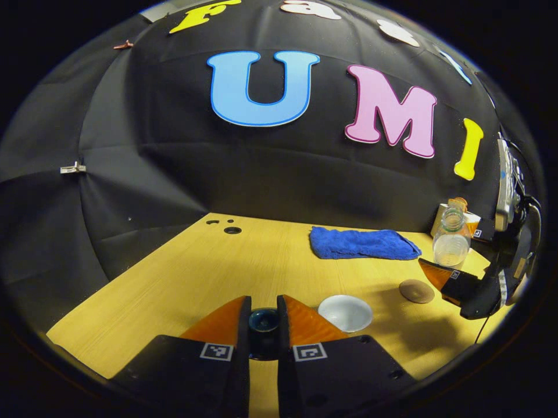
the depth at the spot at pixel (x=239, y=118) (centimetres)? 47.2 cm.
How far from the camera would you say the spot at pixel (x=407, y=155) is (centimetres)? 48.3 cm.
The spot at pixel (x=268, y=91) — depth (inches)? 17.0 in.
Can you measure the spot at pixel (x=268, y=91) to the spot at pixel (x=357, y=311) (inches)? 23.6 in.
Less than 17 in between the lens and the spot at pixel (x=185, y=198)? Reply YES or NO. NO.
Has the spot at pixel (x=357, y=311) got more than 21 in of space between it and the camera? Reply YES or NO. NO.
